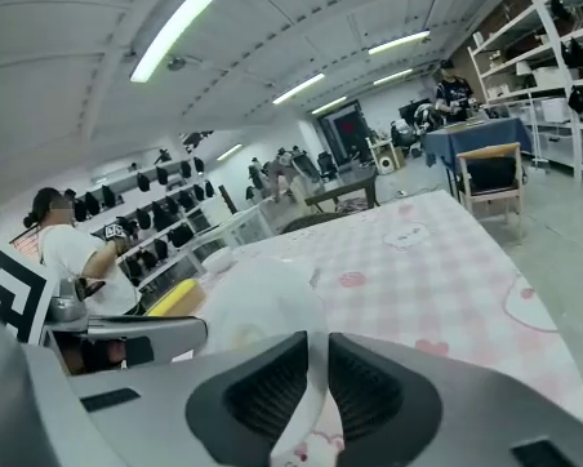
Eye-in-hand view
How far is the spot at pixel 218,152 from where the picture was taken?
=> Looks like 5.74 meters.
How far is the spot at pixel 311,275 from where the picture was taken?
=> Looks like 0.34 meters.
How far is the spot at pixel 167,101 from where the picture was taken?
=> Looks like 2.77 meters.
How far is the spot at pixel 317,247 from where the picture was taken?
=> Looks like 0.44 meters.
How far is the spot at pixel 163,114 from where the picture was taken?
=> Looks like 3.09 meters.
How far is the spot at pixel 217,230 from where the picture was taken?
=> Looks like 1.75 meters.
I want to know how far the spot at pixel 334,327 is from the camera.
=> Roughly 0.21 meters.
